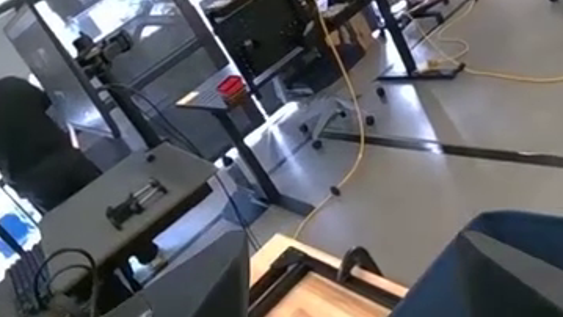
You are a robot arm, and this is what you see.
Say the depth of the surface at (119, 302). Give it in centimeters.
About 124.6 centimeters.

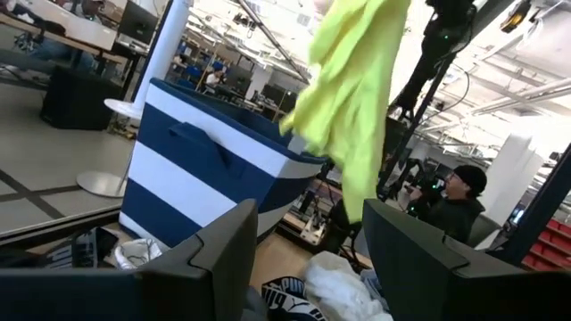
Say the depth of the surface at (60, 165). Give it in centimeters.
About 237.2 centimeters.

